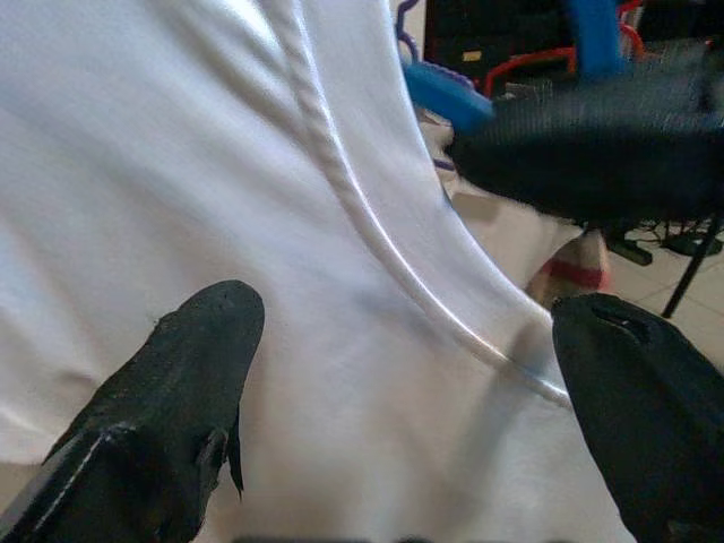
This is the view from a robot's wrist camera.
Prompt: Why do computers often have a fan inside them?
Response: The fan moves air over the hot parts so that they don't overheat.

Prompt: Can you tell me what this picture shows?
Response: A close-up of white fabric with a curved, stitched seam between dark gripper fingers, with blue and red objects and a tiled floor in the background.

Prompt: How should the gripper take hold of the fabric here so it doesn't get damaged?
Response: Pinch a small fold of the cloth gently and lift it slowly, without yanking on the seam.

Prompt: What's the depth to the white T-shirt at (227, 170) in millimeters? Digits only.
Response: 118

